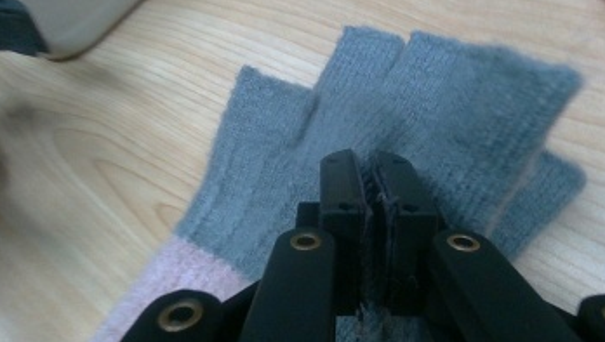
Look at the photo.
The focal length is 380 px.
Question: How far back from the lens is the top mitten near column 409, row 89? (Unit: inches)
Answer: 4.2 inches

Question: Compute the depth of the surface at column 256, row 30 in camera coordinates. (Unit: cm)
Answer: 21.6 centimeters

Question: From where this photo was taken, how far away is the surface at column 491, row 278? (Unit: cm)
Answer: 5.9 centimeters

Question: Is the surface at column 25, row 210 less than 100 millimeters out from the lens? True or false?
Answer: false

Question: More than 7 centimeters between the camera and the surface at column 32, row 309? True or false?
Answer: true

